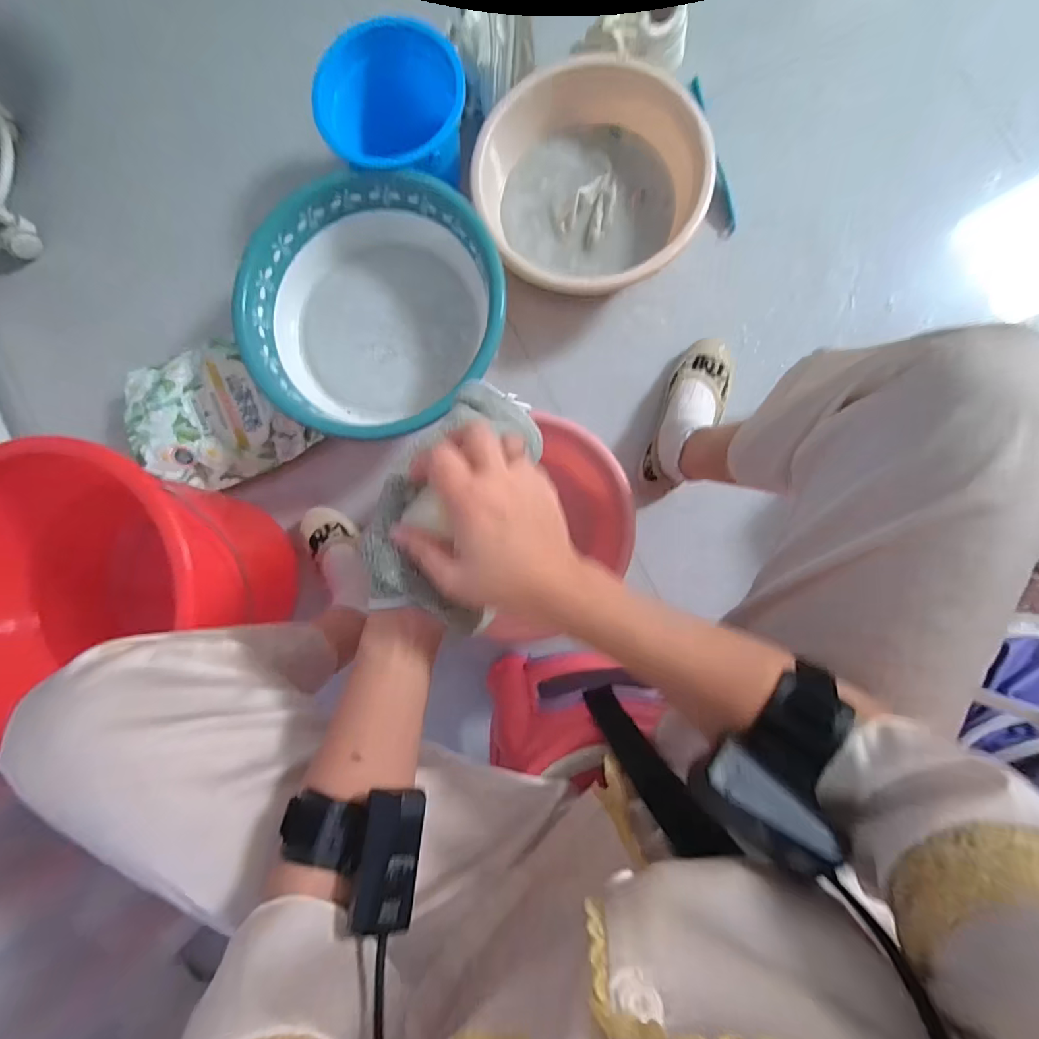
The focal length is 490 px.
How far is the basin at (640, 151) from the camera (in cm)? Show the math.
Endpoints: (470, 174), (716, 174)
Actual size: about 35.9 cm
Size in the image = 716 - 470 = 246 px
Distance from the camera = focal length * actual size / size in the image = 490 * 35.9 / 246 = 71.5 cm
